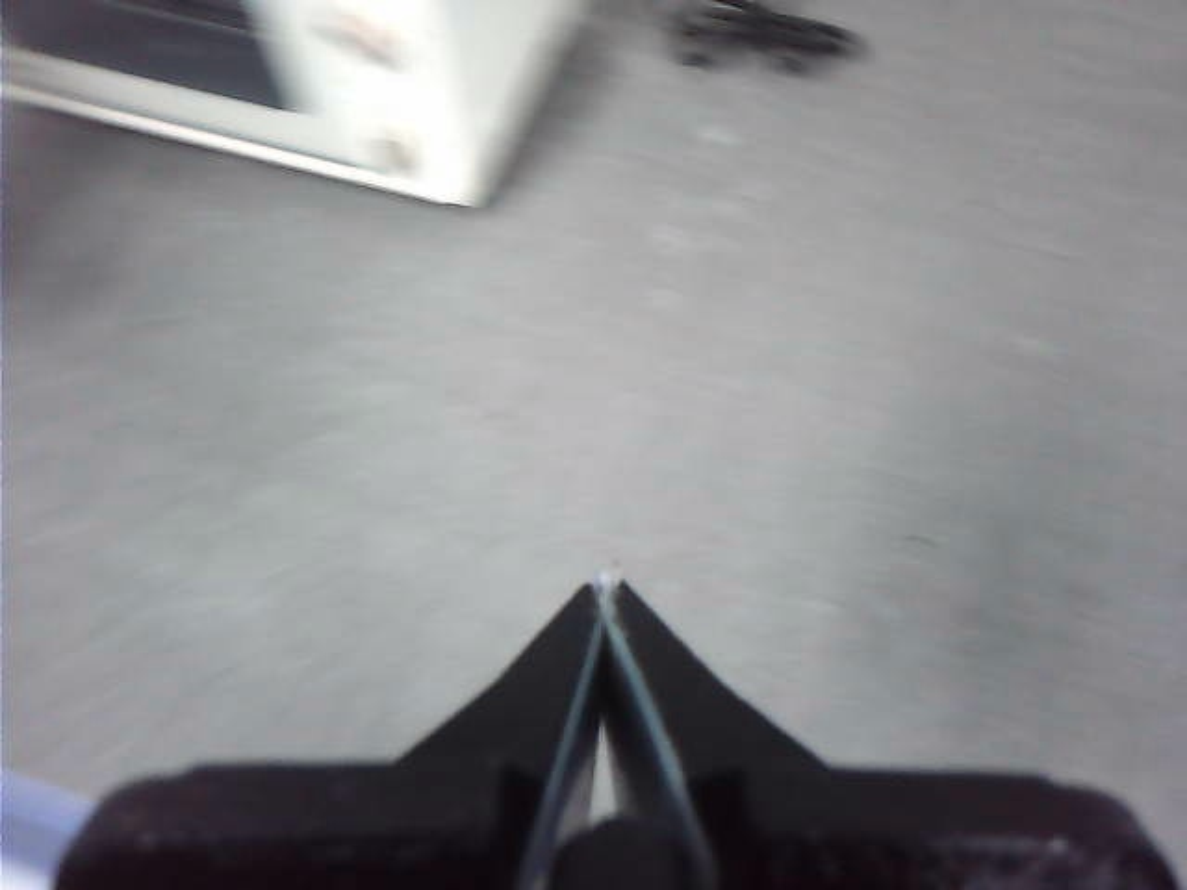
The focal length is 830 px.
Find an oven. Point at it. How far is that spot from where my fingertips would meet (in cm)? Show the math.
Where the fingertips would meet: pixel (607, 603), depth ≈ 13.4 cm
Oven: pixel (371, 93), depth ≈ 45.1 cm
Ahead = object depth − fingertip depth = 45.1 − 13.4 = 31.7 cm
Right of the fingertips ≈ -12.7 cm
Down from the fingertips ≈ -21.3 cm
Total distance = √(ahead² + right² + down²) = √(31.7² + (-12.7)² + (-21.3)²) = 40.2 cm
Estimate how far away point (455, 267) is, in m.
0.54
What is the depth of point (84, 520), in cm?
46.1
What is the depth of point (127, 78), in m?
0.52
